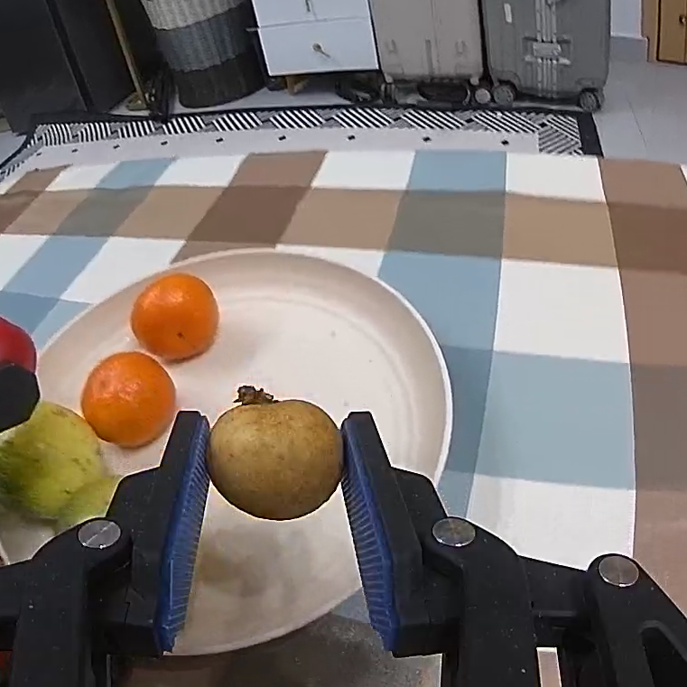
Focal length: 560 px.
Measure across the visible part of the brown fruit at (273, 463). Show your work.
Actual span: about 2.5 cm
Edges: (258, 517), (292, 400)
Span in pixels = sqrt((292 - 258)^2 + (517 - 400)^2) = 122 px
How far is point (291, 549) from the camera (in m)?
0.184
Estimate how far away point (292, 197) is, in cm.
36.3
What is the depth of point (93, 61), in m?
1.802
